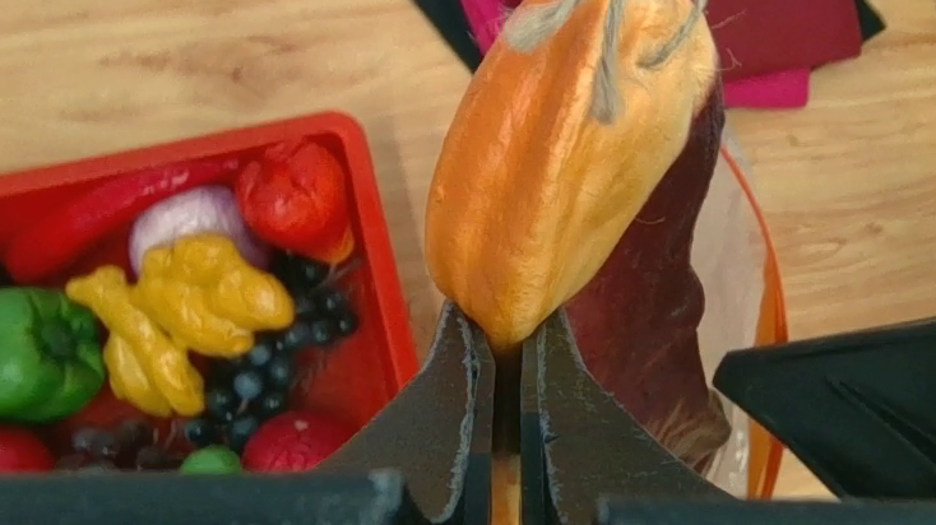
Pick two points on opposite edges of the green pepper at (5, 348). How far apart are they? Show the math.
True size ≈ 7.1 cm
Endpoints: (5, 287), (6, 422)
Size in pixels = √((6 - 5)² + (422 - 287)²) = 135 px
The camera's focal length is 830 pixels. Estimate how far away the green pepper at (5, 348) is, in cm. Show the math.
Depth = focal length · true size / size in pixels = 830 · 7.1 / 135 = 43.7 cm
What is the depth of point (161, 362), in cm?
45.2
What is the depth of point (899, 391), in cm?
21.3
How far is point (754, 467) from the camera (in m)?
0.25
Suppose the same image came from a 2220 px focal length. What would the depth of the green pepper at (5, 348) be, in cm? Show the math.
Depth = focal length · true size / size in pixels = 2220 · 7.1 / 135 = 116.8 cm
